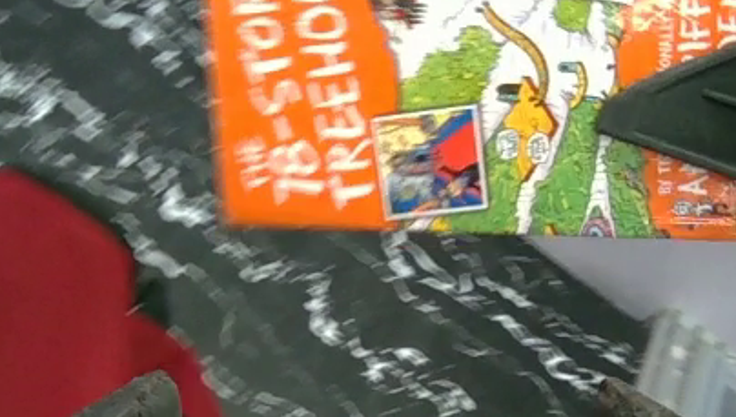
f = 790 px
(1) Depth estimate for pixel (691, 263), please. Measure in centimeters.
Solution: about 77.2 cm
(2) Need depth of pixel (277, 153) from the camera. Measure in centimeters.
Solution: about 30.0 cm
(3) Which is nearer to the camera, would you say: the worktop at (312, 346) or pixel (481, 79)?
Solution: pixel (481, 79)
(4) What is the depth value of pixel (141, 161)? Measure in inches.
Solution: about 25.9 in
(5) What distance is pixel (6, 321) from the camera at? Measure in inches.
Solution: about 15.5 in
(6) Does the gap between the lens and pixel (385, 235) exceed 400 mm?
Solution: yes
